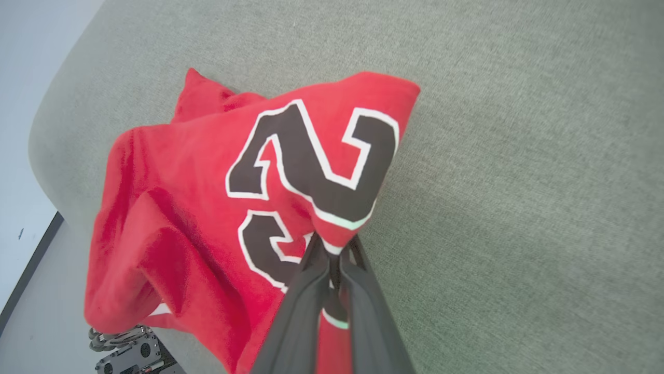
* **farther target (the garment at (207, 208), the point at (155, 141)):** The point at (155, 141)
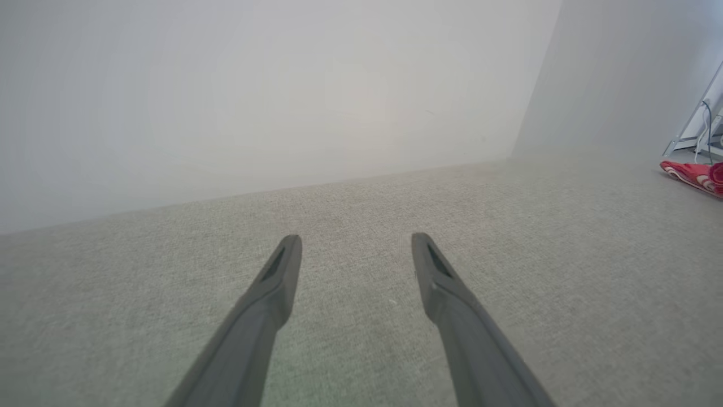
* **farther target (the point at (496, 384), the point at (282, 74)):** The point at (282, 74)
